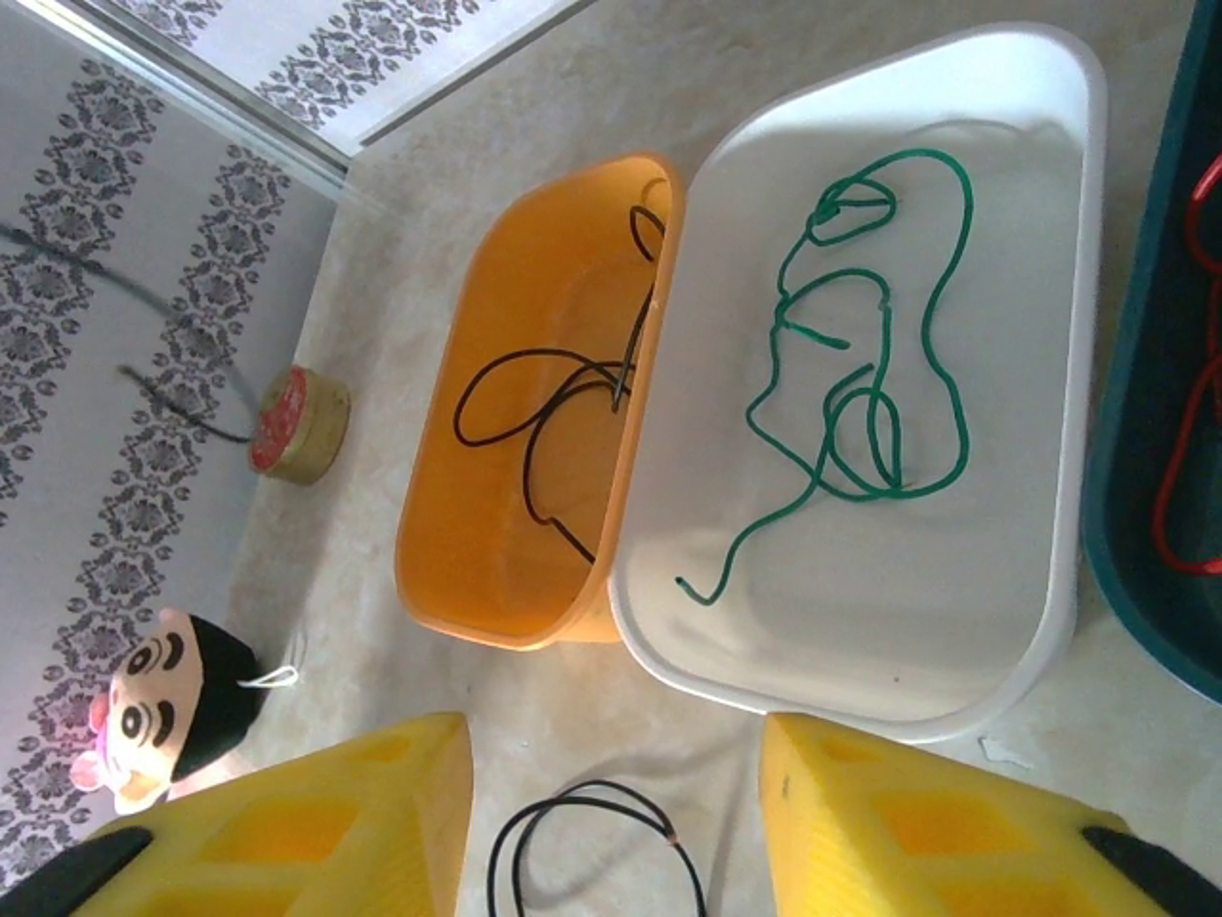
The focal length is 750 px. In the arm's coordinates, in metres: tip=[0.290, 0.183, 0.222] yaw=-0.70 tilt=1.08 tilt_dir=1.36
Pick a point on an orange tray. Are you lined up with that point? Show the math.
Orange tray: at (558, 277)
Going straight down, the gripper lands at: (1050, 785)
Offset right in the image ≈ -0.200 m
Offset up in the image ≈ 0.292 m
Image right, in the arm's axes = (cos(yaw), sin(yaw)) = (cos(-0.70), sin(-0.70)) = (0.765, -0.644)
Image up, in the arm's axes = (-sin(yaw), cos(yaw)) = (0.644, 0.765)
Move = offset right × image right + offset up × image up = -0.200 × (0.765, -0.644) + 0.292 × (0.644, 0.765) = (0.035, 0.352) m
New position = tip + move = (0.290, 0.183) + (0.035, 0.352) = (0.325, 0.535) m
Distance to move = √(0.035² + 0.352²) = 0.354 m
Lined up (within 0.02 m)? 0.354 ≥ 0.02, so no
